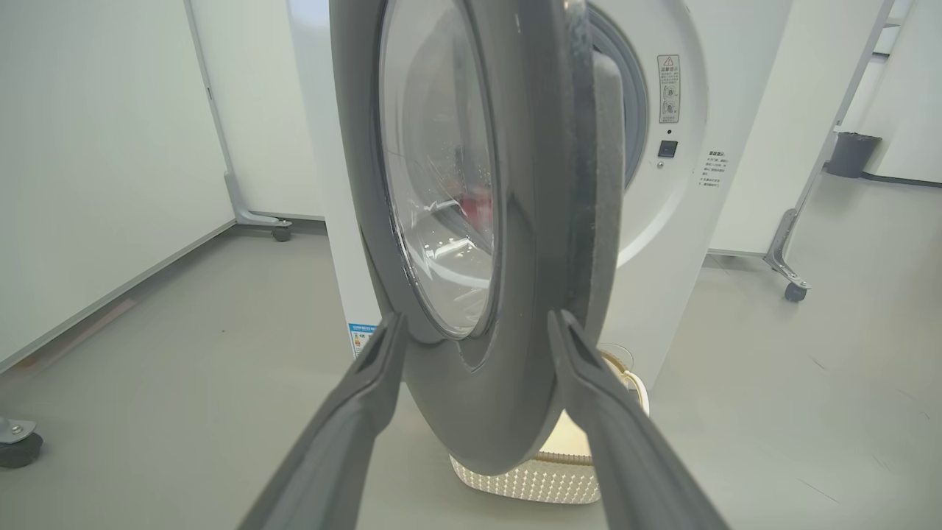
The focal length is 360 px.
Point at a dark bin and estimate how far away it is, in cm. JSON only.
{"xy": [855, 146], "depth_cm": 236.3}
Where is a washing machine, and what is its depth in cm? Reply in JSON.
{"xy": [508, 140], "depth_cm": 11.3}
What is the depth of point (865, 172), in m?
2.479
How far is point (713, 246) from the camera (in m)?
1.107
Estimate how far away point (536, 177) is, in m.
0.108
